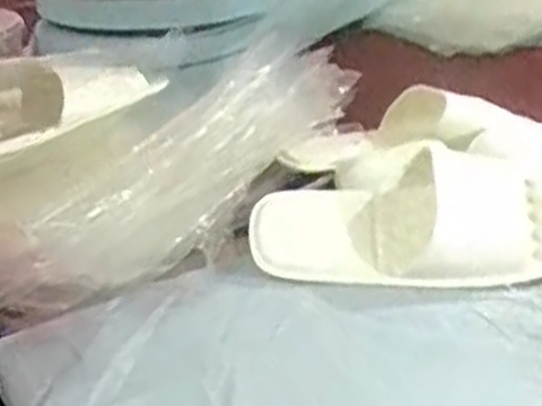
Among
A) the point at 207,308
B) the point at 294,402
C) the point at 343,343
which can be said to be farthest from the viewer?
the point at 207,308

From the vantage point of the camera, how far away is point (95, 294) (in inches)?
26.06

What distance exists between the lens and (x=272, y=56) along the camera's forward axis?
2.815 feet

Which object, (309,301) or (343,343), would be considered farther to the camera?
(309,301)

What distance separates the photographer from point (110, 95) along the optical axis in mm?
769

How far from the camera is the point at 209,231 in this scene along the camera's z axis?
727 mm

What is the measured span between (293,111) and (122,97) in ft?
0.512

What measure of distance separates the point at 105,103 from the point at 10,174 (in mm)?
103

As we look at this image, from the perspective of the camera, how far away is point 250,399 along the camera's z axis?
0.560 metres

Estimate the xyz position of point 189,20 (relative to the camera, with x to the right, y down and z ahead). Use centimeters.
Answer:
(-8.8, -19.6, 94.9)

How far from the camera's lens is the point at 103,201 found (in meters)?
0.693

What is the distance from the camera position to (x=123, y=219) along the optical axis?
0.688 metres

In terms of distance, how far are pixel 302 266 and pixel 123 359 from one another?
0.167 metres

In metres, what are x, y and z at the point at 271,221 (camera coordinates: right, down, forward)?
(0.000, 0.015, 0.716)

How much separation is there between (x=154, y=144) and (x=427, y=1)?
0.572 m

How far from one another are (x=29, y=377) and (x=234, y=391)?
157 mm

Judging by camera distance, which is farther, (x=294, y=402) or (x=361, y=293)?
(x=361, y=293)

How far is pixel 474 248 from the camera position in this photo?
66.3 centimetres

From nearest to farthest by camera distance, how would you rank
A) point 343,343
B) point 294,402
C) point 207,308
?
point 294,402 → point 343,343 → point 207,308

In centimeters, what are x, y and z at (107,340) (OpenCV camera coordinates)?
(-12.2, 10.2, 64.5)

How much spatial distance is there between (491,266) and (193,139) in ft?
0.884

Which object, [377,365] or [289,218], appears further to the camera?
[289,218]

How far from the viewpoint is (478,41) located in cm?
113.0
